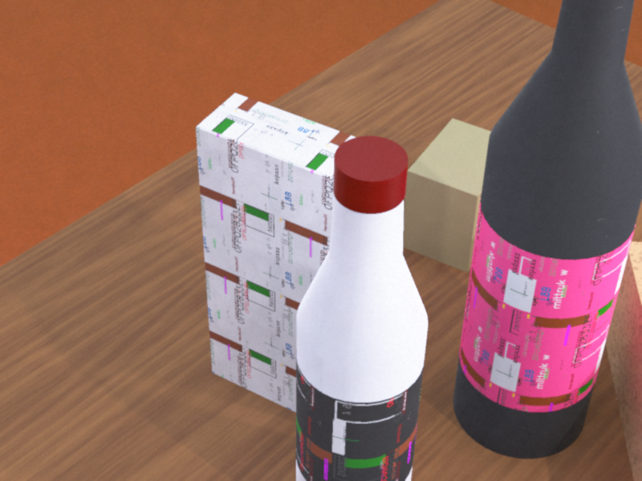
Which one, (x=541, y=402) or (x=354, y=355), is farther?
(x=541, y=402)

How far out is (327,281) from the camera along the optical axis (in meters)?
0.513

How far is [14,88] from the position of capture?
2462 millimetres

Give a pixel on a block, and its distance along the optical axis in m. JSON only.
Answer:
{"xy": [446, 195], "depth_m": 0.736}

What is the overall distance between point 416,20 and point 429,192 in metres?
0.298

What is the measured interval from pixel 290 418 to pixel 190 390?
0.062m

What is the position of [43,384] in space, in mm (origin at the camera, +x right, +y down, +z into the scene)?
(-161, 84, 690)

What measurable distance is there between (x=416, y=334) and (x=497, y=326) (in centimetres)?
8.7

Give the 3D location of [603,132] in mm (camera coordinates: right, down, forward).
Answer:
(124, -48, 522)

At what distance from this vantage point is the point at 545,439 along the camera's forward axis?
0.645 m

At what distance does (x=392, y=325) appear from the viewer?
51.4 cm

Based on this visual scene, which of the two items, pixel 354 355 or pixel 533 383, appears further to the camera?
pixel 533 383

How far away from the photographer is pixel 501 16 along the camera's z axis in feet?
3.292

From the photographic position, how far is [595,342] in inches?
23.88

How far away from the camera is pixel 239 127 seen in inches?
22.74

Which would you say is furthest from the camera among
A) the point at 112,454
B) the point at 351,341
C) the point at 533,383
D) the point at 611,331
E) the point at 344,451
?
the point at 611,331

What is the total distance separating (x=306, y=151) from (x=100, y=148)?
5.923 ft

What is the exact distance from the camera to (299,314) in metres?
0.537
